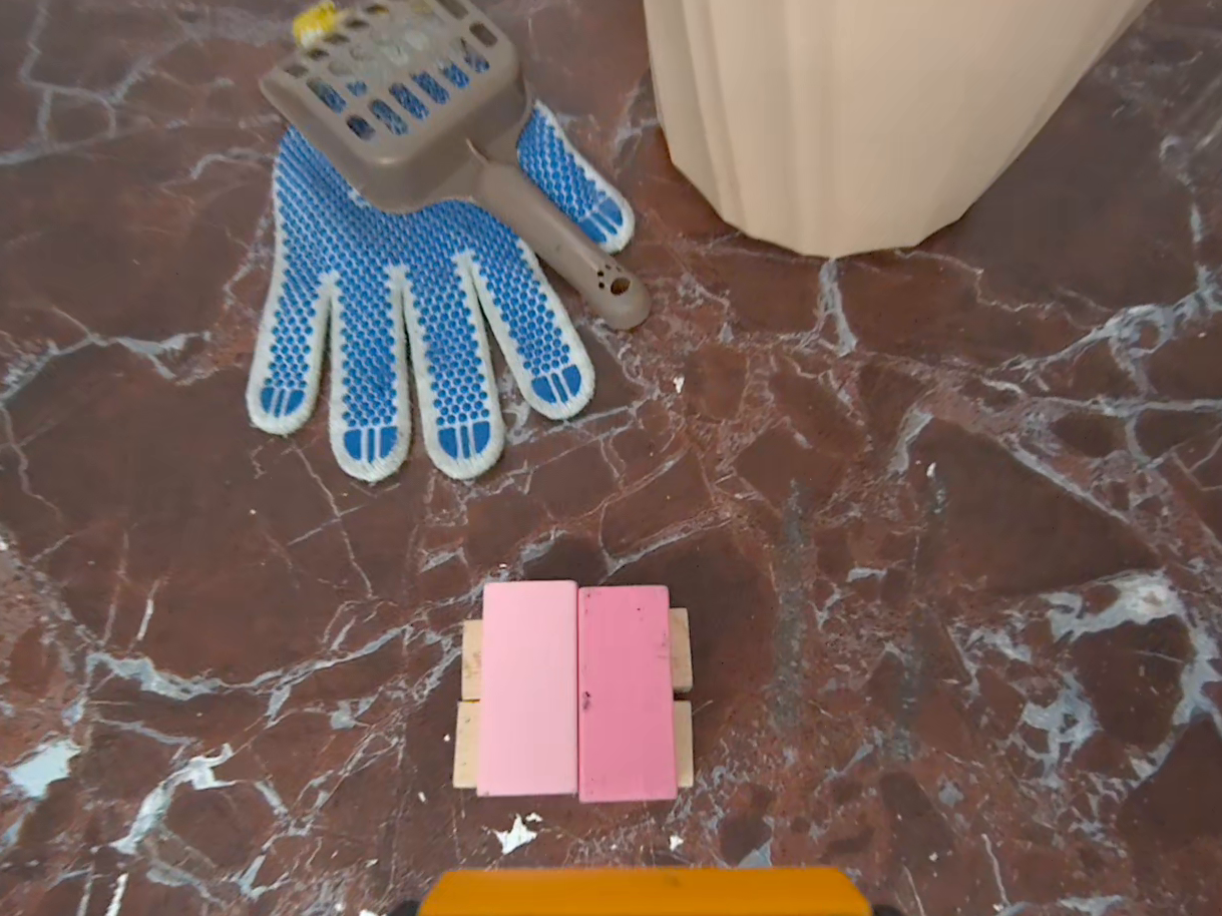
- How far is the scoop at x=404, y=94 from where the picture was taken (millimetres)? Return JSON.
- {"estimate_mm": 273}
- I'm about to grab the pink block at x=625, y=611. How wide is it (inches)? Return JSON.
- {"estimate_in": 1.1}
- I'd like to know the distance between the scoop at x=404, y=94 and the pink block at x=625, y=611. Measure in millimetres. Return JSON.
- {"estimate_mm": 217}
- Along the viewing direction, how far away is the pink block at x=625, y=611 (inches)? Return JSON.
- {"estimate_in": 8.4}
